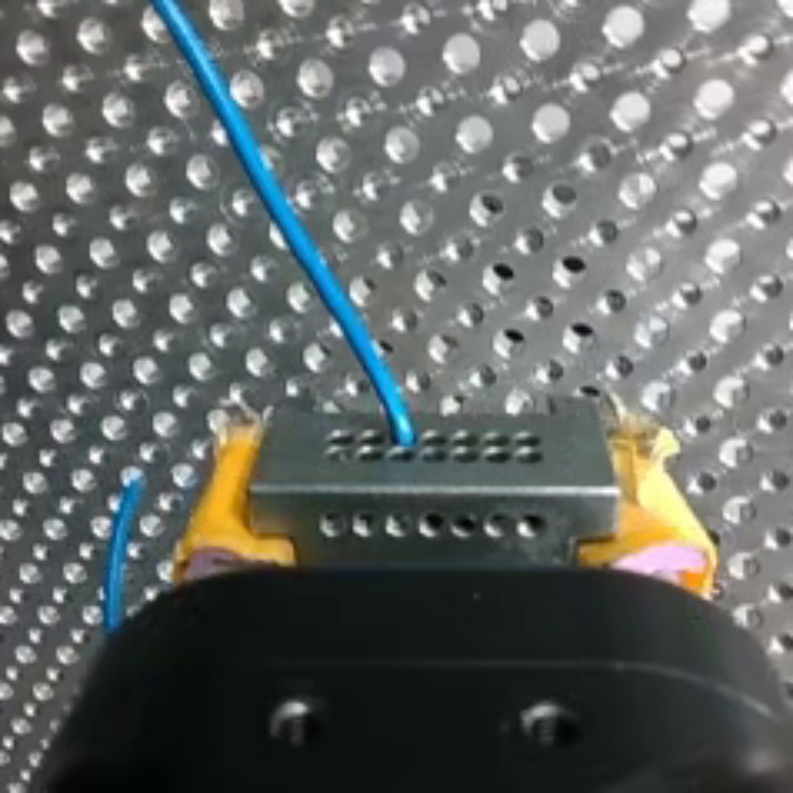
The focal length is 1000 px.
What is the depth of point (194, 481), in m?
0.341
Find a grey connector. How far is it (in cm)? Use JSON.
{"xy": [428, 461], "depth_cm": 11.8}
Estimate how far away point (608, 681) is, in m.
0.078
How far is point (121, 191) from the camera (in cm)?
29.6
